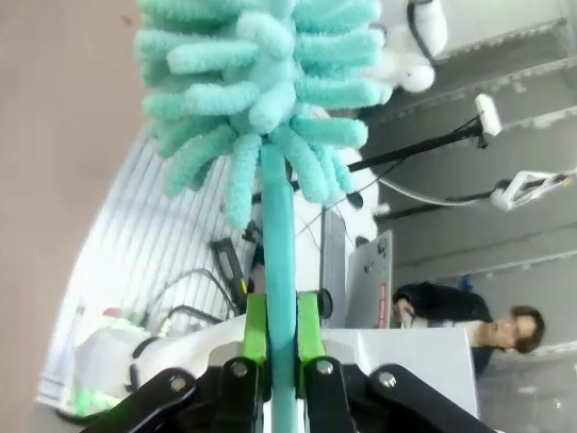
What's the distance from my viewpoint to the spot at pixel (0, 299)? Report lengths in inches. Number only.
16.2
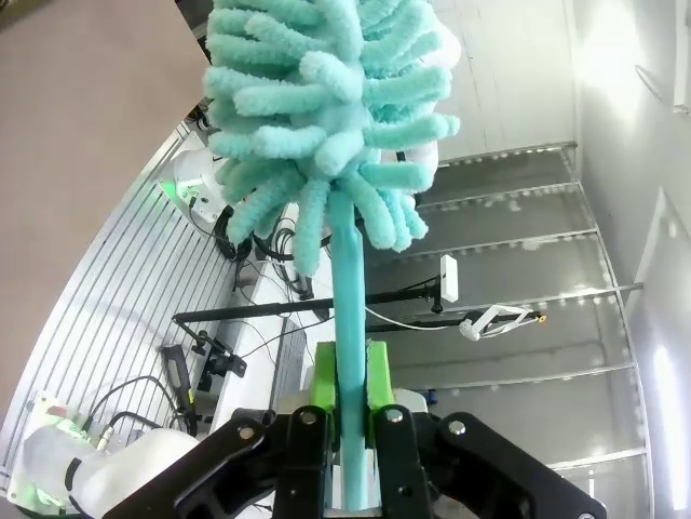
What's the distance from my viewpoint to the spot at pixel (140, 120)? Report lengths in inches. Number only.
26.0
